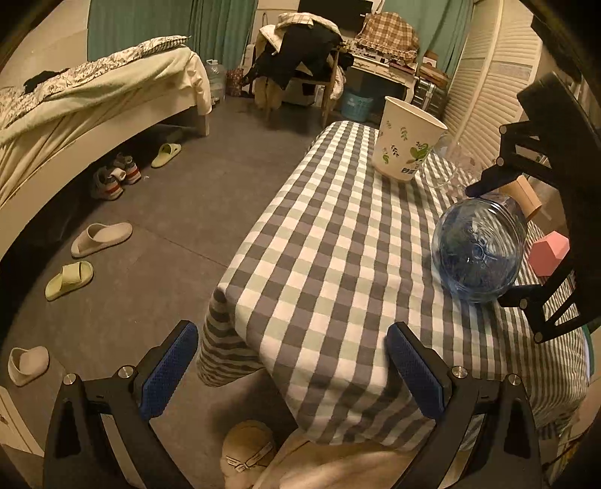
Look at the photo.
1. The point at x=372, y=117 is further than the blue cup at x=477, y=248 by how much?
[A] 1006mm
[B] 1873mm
B
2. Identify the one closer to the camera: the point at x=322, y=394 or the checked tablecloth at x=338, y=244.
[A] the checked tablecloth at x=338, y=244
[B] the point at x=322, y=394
B
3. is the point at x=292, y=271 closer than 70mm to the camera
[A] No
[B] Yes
A
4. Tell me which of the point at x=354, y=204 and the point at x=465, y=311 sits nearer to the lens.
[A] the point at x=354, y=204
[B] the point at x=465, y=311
B
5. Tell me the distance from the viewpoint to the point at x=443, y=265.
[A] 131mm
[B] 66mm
A
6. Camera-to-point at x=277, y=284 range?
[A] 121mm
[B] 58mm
A
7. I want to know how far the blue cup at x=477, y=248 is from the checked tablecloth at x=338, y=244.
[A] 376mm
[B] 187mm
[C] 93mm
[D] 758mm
C
